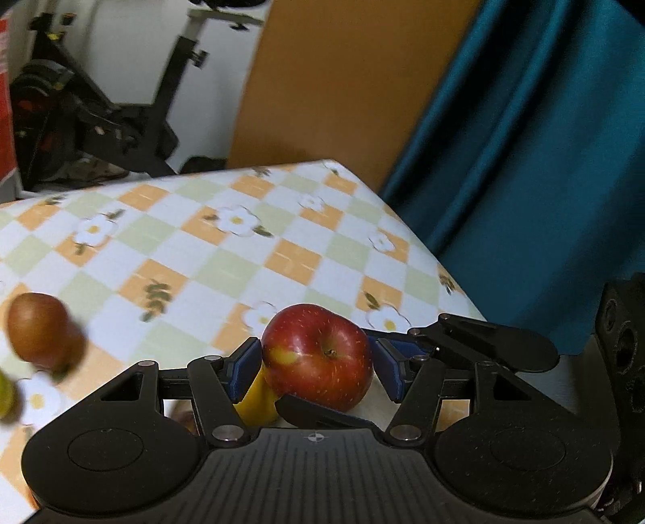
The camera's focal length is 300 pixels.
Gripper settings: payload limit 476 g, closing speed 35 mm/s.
Would the spot at pixel column 294, row 37 be more than 70 cm from the camera in this shot? (yes/no) Answer: no
The spot at pixel column 523, row 263 vs the spot at pixel column 149, row 399, which is nearer the lens? Answer: the spot at pixel column 149, row 399
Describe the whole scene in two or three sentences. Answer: A black gripper with blue pads is at a red apple above a table covered in a checked, flowery pattern. A brownish round fruit and part of a yellow-green one sit at the left of the table. Behind it are a dark exercise bike, a brown panel and a teal curtain.
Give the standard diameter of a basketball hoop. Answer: 18 inches, about 46 cm.
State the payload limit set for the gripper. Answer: 476 g
What distance is the spot at pixel column 296, row 349 from the camera at (cm)? Roughly is fine. Answer: 14 cm
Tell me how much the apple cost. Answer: The photo can't show that.
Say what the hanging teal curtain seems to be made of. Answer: Fabric, by the look of it.
I want to know how far the checked tabletop at column 226, row 258 is from the camera. In cm, please. Roughly is fine. Answer: 31 cm
